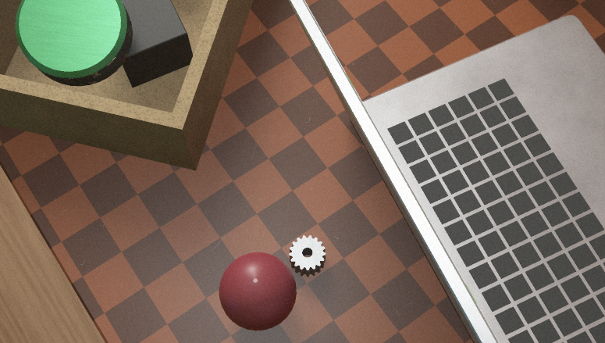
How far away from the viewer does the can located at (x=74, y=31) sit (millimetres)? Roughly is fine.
592 mm
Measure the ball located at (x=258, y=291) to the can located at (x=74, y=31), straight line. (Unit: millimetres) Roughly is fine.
243 mm
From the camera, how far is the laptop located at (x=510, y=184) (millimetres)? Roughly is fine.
619 mm
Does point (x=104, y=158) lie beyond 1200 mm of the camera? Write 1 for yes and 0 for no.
0
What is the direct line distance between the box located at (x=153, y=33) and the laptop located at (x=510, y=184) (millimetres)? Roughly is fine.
313 mm
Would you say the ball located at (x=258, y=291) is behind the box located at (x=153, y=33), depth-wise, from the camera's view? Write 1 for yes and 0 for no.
0
